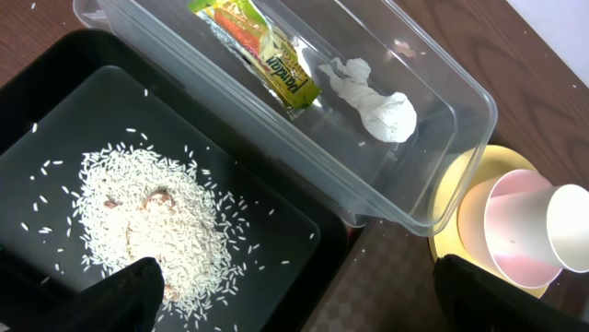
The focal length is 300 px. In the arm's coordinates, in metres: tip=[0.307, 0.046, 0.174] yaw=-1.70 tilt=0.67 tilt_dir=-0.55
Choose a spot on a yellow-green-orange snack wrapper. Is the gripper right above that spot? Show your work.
Yellow-green-orange snack wrapper: at (267, 60)
Spot straight below the gripper: (231, 232)
Error right in the image ≈ 0.024 m
Error up in the image ≈ 0.158 m
Image right, in the arm's axes = (cos(yaw), sin(yaw)) = (cos(-1.70), sin(-1.70)) = (-0.129, -0.992)
Image up, in the arm's axes = (-sin(yaw), cos(yaw)) = (0.992, -0.129)
Move = error right * image right + error up * image up = 0.024 * (-0.129, -0.992) + 0.158 * (0.992, -0.129) = (0.154, -0.044) m
Goal = tip + move = (0.307, 0.046) + (0.154, -0.044) = (0.461, 0.002) m
Distance to move = sqrt(0.154^2 + (-0.044)^2) = 0.160 m
Lined up (within 0.02 m)? 0.160 >= 0.02, so no
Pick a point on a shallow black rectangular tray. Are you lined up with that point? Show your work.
Shallow black rectangular tray: at (275, 230)
Spot straight below the gripper: (231, 232)
Error right in the image ≈ 0.040 m
Error up in the image ≈ 0.002 m
Image right, in the arm's axes = (cos(yaw), sin(yaw)) = (cos(-1.70), sin(-1.70)) = (-0.129, -0.992)
Image up, in the arm's axes = (-sin(yaw), cos(yaw)) = (0.992, -0.129)
Move = error right * image right + error up * image up = 0.040 * (-0.129, -0.992) + 0.002 * (0.992, -0.129) = (-0.003, -0.040) m
Goal = tip + move = (0.307, 0.046) + (-0.003, -0.040) = (0.304, 0.006) m
Distance to move = sqrt((-0.003)^2 + (-0.040)^2) = 0.040 m
Lined up (within 0.02 m)? 0.040 >= 0.02, so no
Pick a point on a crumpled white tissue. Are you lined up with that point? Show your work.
Crumpled white tissue: at (377, 105)
Spot straight below the gripper: (231, 232)
Error right in the image ≈ 0.126 m
Error up in the image ≈ 0.119 m
Image right, in the arm's axes = (cos(yaw), sin(yaw)) = (cos(-1.70), sin(-1.70)) = (-0.129, -0.992)
Image up, in the arm's axes = (-sin(yaw), cos(yaw)) = (0.992, -0.129)
Move = error right * image right + error up * image up = 0.126 * (-0.129, -0.992) + 0.119 * (0.992, -0.129) = (0.102, -0.140) m
Goal = tip + move = (0.307, 0.046) + (0.102, -0.140) = (0.409, -0.094) m
Distance to move = sqrt(0.102^2 + (-0.140)^2) = 0.173 m
Lined up (within 0.02 m)? 0.173 >= 0.02, so no
